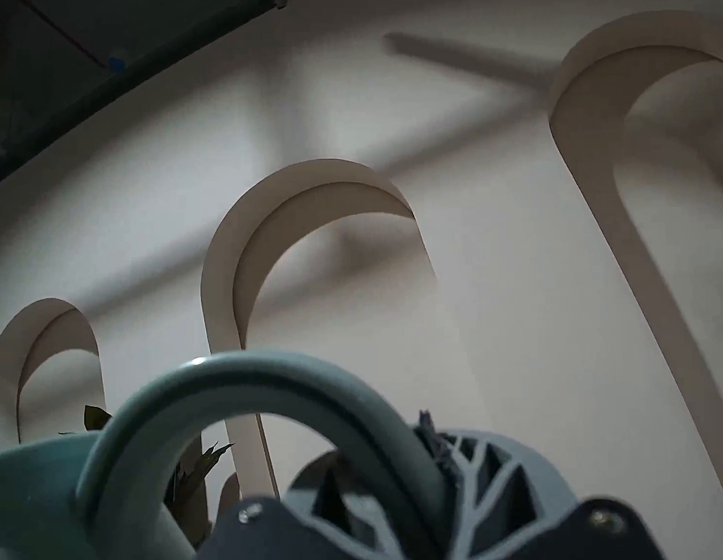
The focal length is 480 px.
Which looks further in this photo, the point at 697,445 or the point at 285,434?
the point at 285,434

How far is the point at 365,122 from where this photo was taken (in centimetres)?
168.8

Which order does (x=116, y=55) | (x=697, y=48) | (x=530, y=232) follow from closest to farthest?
(x=530, y=232)
(x=697, y=48)
(x=116, y=55)

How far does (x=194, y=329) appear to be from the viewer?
66.66 inches

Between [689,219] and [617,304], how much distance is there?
0.48 m

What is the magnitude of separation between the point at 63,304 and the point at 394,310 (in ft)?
4.81

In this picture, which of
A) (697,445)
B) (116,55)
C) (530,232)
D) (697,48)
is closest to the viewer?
(697,445)

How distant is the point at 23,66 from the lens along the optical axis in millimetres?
3949

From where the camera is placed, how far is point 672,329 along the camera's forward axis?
130.5 cm

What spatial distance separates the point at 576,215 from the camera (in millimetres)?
1314

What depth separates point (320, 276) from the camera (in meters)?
1.80

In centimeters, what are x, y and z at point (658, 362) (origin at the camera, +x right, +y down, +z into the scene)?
(76.7, 21.6, 112.3)

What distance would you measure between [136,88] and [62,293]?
100.9cm

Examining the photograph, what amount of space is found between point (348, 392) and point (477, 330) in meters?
1.28

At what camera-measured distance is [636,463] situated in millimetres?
1078

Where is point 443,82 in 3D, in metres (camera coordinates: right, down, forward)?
(0.275, -0.695, 1.620)

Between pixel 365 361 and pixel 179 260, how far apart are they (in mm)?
790

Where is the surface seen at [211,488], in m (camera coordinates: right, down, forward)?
(-0.488, 0.659, 1.509)

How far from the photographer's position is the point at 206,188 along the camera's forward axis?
1.87 meters

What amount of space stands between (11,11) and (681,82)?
17.296 ft

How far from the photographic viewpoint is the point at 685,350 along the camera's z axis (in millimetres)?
1274

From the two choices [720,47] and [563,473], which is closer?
[563,473]
